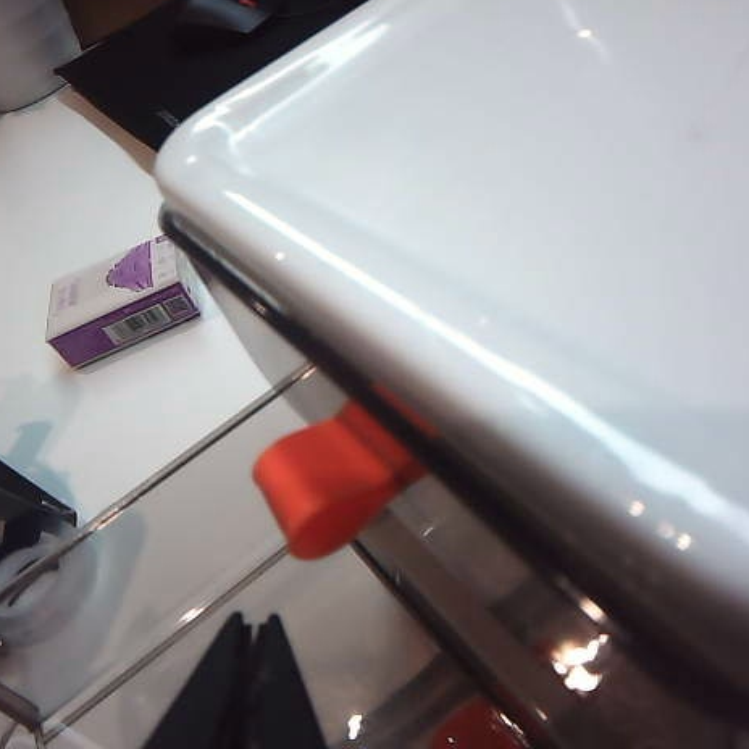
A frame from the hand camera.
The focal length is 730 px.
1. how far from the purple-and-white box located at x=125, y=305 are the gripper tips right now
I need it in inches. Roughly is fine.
roughly 12 in
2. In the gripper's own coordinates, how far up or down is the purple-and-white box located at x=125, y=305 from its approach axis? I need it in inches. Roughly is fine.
3 in down
